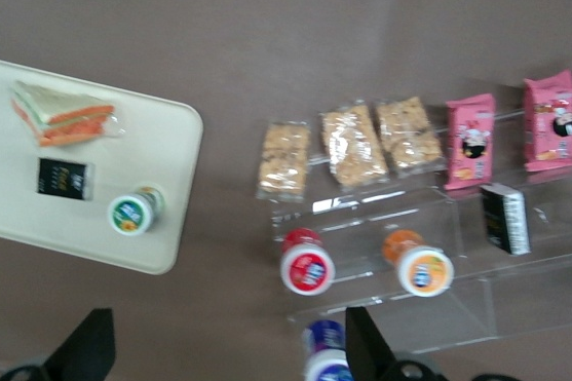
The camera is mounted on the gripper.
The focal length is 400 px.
I need the distance between the fingertips and the blue-lidded bottle.
=> The fingertips are 27.6 centimetres from the blue-lidded bottle.
